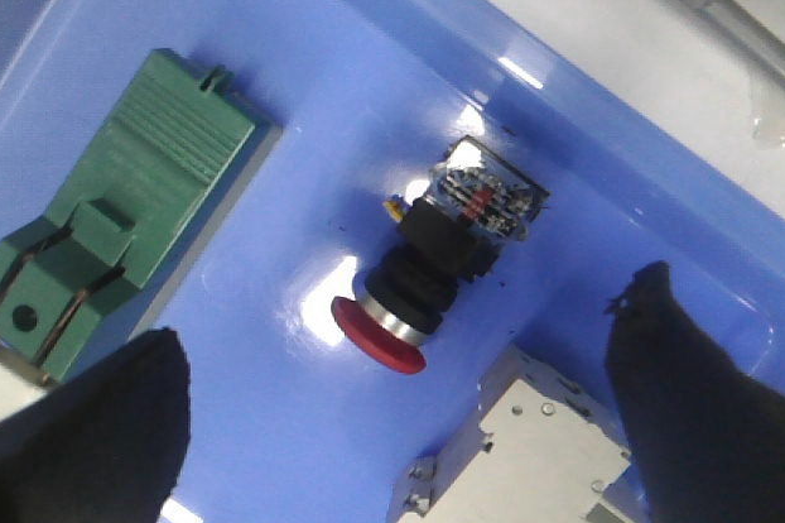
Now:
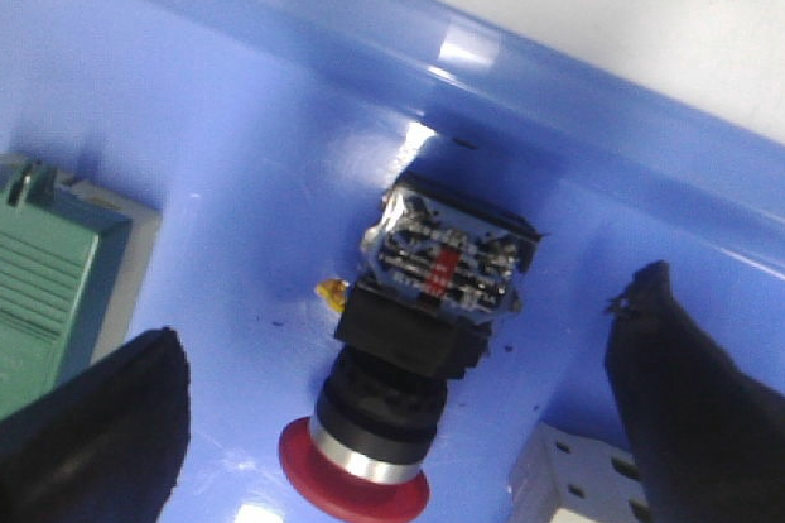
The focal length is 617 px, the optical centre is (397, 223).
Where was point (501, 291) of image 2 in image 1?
[514, 224]
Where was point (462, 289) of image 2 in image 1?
[489, 218]
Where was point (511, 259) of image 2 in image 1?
[526, 206]
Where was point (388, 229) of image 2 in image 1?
[450, 166]
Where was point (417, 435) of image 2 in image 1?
[432, 313]
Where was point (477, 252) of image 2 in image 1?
[506, 194]
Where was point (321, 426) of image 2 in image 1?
[367, 292]
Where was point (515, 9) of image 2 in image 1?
[566, 49]
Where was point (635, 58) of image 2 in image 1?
[638, 102]
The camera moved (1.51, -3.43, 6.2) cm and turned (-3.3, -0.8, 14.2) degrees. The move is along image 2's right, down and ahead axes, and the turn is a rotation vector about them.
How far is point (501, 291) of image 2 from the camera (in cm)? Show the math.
In image 1: (514, 224)
Lens distortion: small
Corrected for the turn = (514, 224) rotated by (3.3, 0.8, -14.2) degrees = (515, 159)
Disparity in y = 159 − 291 = -132 px
Pixels from centre = 159 − 223 = -64 px
Depth = (focal length × move down − pixels from centre × move ahead) / disparity = (617 × (-3.43) − (-64) × 6.2) / (-132) = (-2116.31 − (-396.8)) / (-132) = -1719.51 / (-132) = 13.0 cm
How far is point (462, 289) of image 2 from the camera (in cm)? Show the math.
In image 1: (489, 218)
Lens distortion: small
Corrected for the turn = (489, 218) rotated by (3.3, 0.8, -14.2) degrees = (490, 159)
Disparity in y = 159 − 289 = -130 px
Pixels from centre = 159 − 223 = -64 px
Depth = (focal length × move down − pixels from centre × move ahead) / disparity = (617 × (-3.43) − (-64) × 6.2) / (-130) = (-2116.31 − (-396.8)) / (-130) = -1719.51 / (-130) = 13.2 cm
